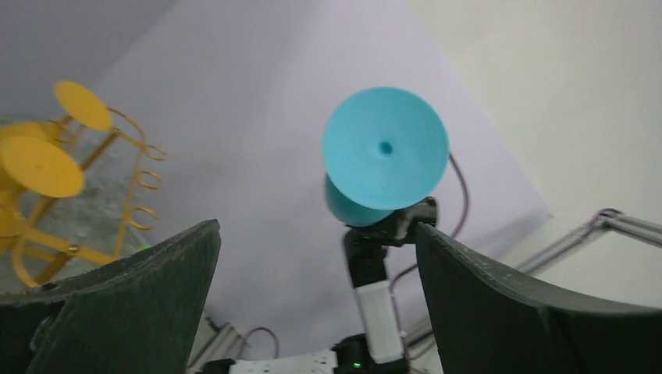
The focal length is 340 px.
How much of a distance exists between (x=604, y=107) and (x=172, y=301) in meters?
1.095

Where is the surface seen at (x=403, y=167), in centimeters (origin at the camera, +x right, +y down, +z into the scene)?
(4.4, -1.3, 20.3)

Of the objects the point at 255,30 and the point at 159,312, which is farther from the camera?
the point at 255,30

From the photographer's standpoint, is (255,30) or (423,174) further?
(255,30)

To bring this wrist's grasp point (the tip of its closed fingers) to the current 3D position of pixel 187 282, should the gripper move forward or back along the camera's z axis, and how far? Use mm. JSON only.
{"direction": "back", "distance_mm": 33}

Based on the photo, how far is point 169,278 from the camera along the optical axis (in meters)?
0.102

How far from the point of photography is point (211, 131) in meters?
0.851

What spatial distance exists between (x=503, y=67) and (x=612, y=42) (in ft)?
0.892

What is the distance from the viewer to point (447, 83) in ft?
2.655

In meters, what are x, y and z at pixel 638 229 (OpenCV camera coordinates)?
(0.598, 0.078, 0.645)

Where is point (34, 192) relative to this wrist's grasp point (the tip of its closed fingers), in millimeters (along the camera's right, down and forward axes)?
(-281, -15, 174)

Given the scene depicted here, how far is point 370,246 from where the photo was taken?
1.533 ft

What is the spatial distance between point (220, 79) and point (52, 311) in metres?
0.856

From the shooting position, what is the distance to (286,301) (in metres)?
0.893

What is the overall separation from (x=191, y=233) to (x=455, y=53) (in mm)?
883

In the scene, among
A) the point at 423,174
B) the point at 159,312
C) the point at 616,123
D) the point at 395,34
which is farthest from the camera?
the point at 616,123

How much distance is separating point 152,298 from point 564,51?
3.461 feet

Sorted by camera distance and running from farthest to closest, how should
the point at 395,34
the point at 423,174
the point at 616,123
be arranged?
the point at 616,123
the point at 395,34
the point at 423,174

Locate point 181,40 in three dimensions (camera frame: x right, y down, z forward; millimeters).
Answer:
(-368, -368, 829)

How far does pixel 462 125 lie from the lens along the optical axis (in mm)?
826

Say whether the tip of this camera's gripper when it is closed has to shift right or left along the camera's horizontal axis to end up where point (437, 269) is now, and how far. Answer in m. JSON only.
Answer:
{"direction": "right", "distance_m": 0.044}

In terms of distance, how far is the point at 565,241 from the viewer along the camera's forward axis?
29.94 inches

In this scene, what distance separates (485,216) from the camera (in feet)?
2.850

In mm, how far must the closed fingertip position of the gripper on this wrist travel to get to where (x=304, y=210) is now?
708

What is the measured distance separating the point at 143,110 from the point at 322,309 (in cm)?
69.6

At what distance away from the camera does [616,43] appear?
0.834m

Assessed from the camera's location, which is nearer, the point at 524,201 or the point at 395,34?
the point at 395,34
